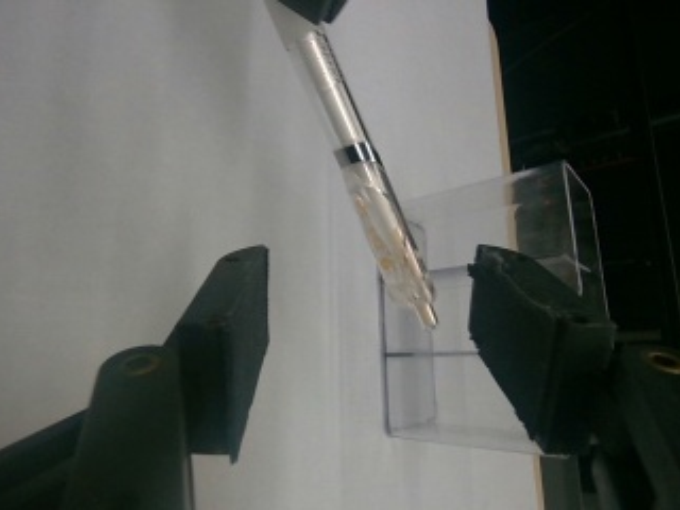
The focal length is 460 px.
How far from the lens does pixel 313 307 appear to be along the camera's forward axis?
0.687 ft

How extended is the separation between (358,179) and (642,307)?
151.0cm

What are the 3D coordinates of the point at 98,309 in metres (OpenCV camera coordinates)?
(-0.071, 0.016, 0.134)

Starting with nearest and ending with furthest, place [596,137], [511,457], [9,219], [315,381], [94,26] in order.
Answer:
[9,219]
[94,26]
[315,381]
[511,457]
[596,137]

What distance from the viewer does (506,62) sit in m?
1.367

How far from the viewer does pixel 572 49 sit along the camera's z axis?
1252 millimetres

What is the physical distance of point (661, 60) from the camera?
48.53 inches

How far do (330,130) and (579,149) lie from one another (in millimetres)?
1667

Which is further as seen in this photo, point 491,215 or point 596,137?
point 596,137

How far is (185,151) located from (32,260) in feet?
0.216

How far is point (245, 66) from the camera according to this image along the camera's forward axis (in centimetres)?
20.1

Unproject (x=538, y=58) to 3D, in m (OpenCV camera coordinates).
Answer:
(0.562, -0.557, 1.315)

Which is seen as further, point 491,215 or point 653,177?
point 653,177

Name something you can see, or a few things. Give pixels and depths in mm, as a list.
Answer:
- box (443, 387): 225 mm

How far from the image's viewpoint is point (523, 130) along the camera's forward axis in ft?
4.656

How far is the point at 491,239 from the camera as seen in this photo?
0.724 ft

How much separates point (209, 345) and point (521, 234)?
0.589ft

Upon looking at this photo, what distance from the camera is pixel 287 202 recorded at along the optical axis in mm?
207
